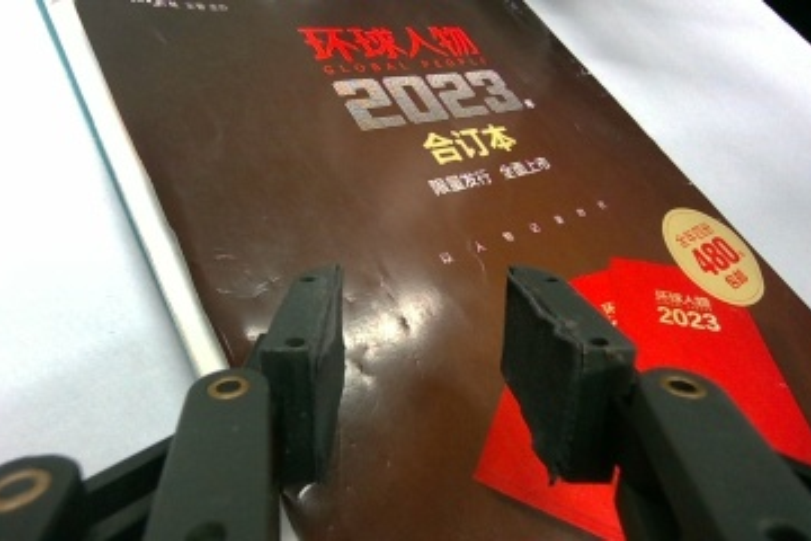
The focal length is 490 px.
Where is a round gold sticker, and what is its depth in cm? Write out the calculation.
Location: (713, 253)
Edges: (666, 218), (761, 294)
Size in the image = √((761 - 666)² + (294 - 218)²) = 122 px
True size ≈ 4.3 cm
Distance from the camera = focal length · true size / size in the image = 490 · 4.3 / 122 = 17.3 cm
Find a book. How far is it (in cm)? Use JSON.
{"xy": [393, 140], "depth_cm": 15.9}
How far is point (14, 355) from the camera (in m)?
0.09
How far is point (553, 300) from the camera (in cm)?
8.1
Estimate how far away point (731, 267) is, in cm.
18.2
